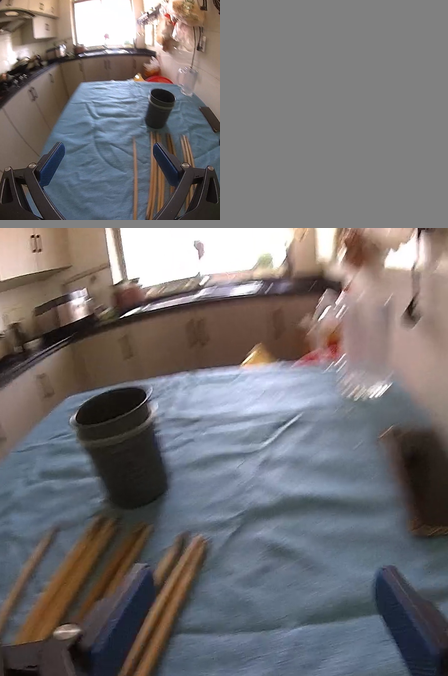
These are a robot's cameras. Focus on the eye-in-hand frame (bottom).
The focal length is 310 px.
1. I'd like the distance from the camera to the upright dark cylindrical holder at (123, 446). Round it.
The camera is 27 cm from the upright dark cylindrical holder at (123, 446).
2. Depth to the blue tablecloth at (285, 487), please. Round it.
Roughly 29 cm.
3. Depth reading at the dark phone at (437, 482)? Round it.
Somewhere near 24 cm.
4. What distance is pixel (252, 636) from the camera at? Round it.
Pixel (252, 636) sits about 18 cm away.
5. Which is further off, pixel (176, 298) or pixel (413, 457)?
Pixel (176, 298) is the farther one.
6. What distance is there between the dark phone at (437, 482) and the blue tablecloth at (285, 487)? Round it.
About 15 cm.
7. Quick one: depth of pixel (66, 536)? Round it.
About 29 cm.
